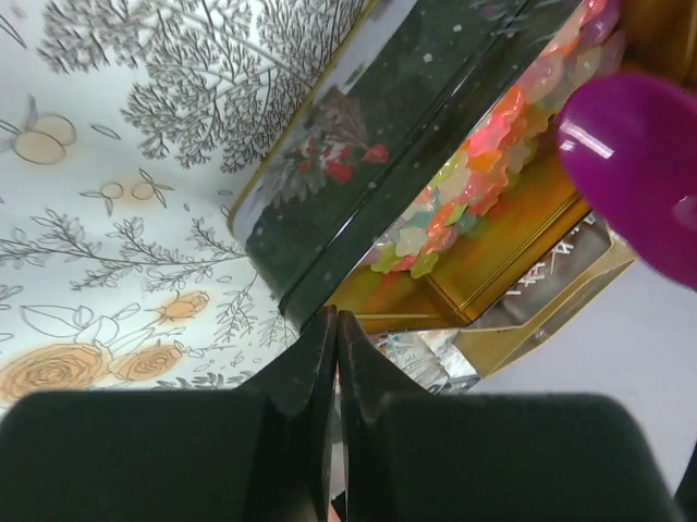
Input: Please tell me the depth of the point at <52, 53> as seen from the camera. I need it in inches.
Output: 3.7 inches
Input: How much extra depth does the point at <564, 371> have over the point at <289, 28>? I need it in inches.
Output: 28.5 inches
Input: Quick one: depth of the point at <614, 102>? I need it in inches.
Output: 6.6 inches
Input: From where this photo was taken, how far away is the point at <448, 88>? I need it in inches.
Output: 4.2 inches
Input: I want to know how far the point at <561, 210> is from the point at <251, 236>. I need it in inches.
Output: 7.2 inches
